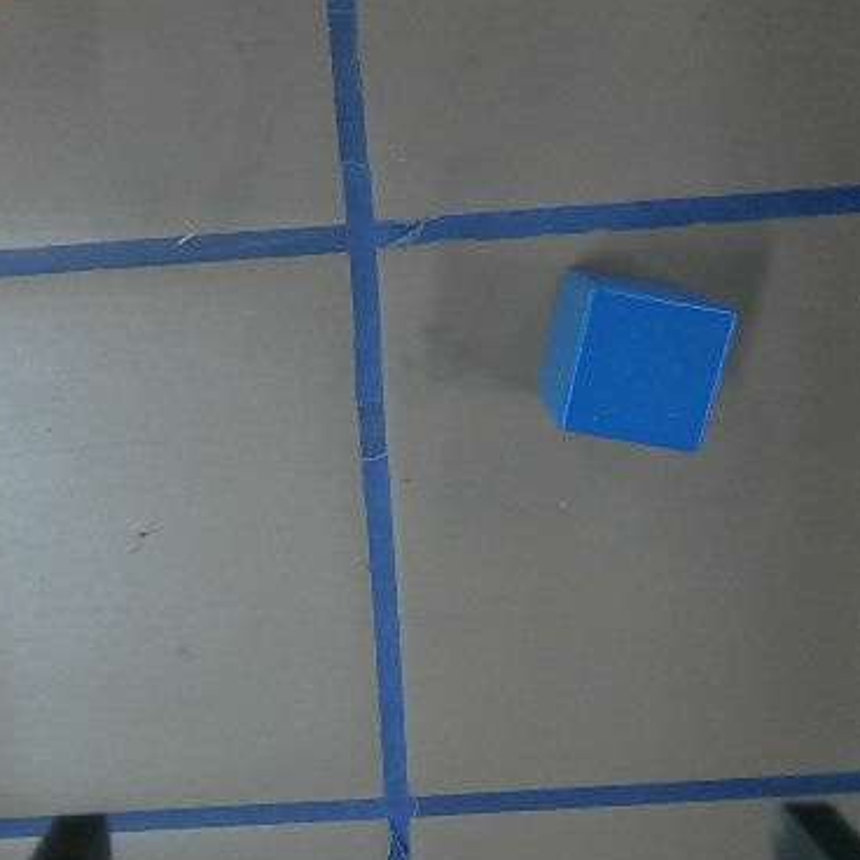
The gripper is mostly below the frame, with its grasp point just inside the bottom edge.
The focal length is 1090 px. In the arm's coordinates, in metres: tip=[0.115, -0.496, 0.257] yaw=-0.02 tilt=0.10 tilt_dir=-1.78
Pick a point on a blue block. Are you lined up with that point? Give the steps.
Blue block: at (639, 349)
Where the gripper would land: (400, 451)
Error right in the picture ~ 0.077 m
Error up in the picture ~ 0.045 m
Picture right, in the arm's axes = (cos(yaw), sin(yaw)) = (cos(-0.02), sin(-0.02)) = (1.000, -0.020)
Picture up, in the arm's axes = (-sin(yaw), cos(yaw)) = (0.020, 1.000)
Move = error right * picture right + error up * picture up = 0.077 * (1.000, -0.020) + 0.045 * (0.020, 1.000) = (0.078, 0.043) m
Goal = tip + move = (0.115, -0.496) + (0.078, 0.043) = (0.193, -0.453) m
Length of the move = sqrt(0.078**2 + 0.043**2) = 0.089 m
Lined up (within 0.02 m)? 0.089 >= 0.02, so no
